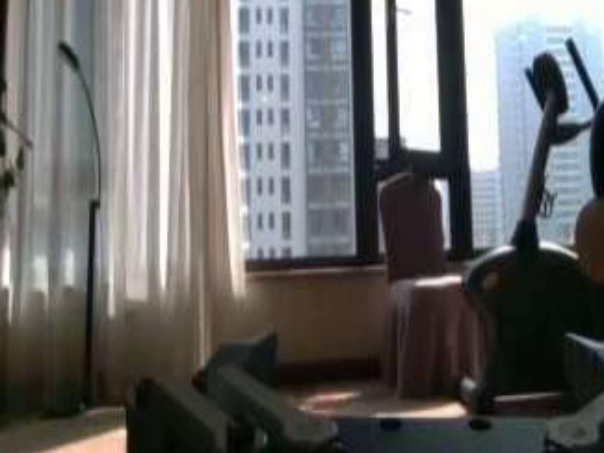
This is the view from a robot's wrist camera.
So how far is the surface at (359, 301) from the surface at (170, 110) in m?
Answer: 1.36 m
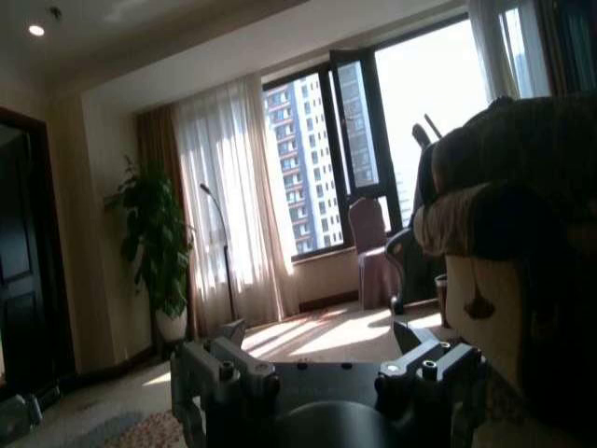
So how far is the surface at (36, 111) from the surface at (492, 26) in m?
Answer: 4.94 m
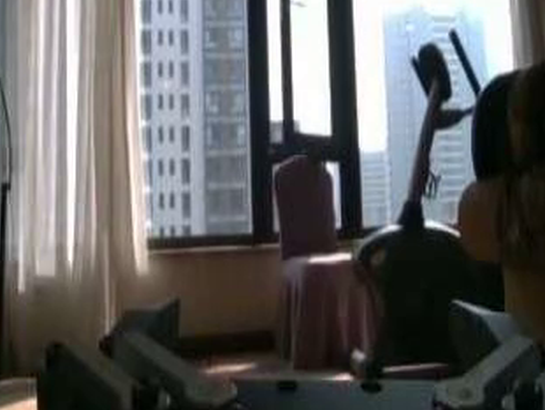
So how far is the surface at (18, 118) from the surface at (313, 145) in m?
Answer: 1.83 m
